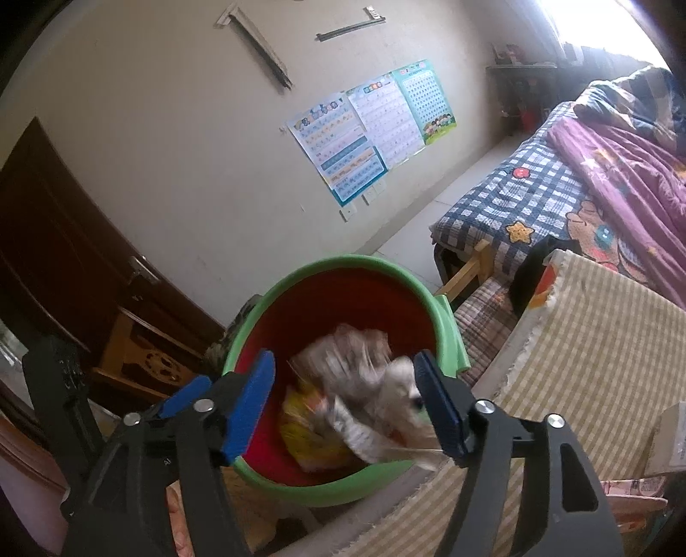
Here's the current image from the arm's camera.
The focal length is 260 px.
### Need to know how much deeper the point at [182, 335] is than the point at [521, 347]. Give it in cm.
95.3 cm

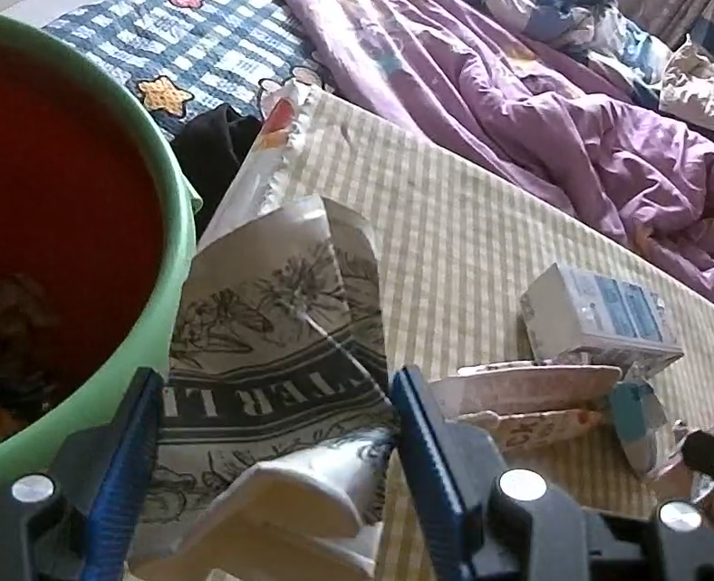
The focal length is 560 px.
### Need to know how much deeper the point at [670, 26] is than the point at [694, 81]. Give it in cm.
89.2 cm

